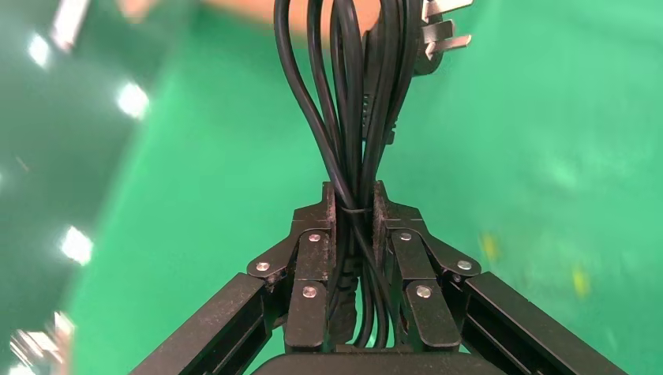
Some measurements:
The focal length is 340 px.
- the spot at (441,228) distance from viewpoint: 37.6 cm
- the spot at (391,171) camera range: 38.2 cm
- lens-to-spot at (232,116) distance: 37.8 cm
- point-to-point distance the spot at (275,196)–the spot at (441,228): 18.7 cm
